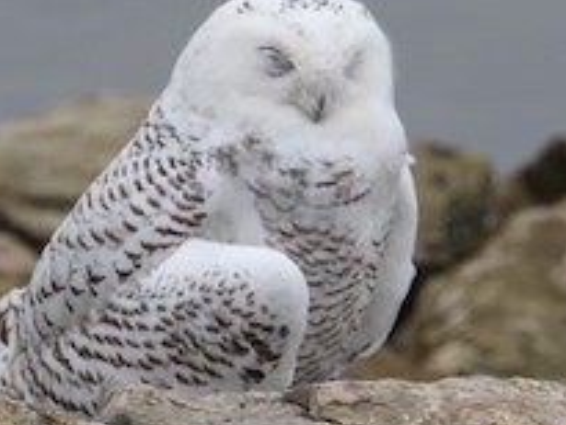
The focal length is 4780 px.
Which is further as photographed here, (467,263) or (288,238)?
(467,263)

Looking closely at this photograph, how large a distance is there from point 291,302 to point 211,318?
0.22 m

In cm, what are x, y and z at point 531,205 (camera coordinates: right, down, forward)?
(150, -4, 2890)

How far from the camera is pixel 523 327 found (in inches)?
1022

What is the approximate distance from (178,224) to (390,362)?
11.6 m

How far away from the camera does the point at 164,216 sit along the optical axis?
13.0 m

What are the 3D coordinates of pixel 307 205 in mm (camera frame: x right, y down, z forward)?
(67, -19, 12931)

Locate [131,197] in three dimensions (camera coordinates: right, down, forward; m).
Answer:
(-0.42, -0.04, 13.10)

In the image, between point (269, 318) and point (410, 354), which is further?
point (410, 354)

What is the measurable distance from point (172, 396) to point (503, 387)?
3.09 feet

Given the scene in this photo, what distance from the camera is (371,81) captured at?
42.4 feet

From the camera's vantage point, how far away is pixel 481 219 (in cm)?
2821

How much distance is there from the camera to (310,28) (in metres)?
12.8

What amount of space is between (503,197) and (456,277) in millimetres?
2429

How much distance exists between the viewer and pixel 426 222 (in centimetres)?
2802

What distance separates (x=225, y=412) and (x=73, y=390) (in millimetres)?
1612

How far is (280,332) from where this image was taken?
12864 millimetres

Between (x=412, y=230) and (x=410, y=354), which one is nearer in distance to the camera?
(x=412, y=230)

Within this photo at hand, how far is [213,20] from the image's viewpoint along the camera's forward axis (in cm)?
1298

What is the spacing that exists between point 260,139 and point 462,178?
15868 mm

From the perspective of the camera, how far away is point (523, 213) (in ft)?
92.3
